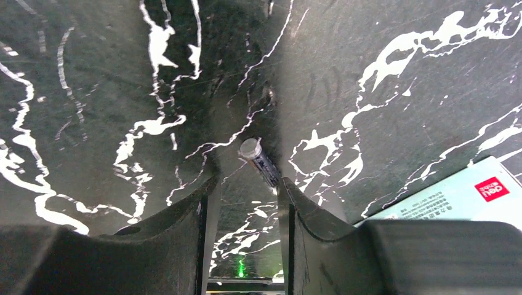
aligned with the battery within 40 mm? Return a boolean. true
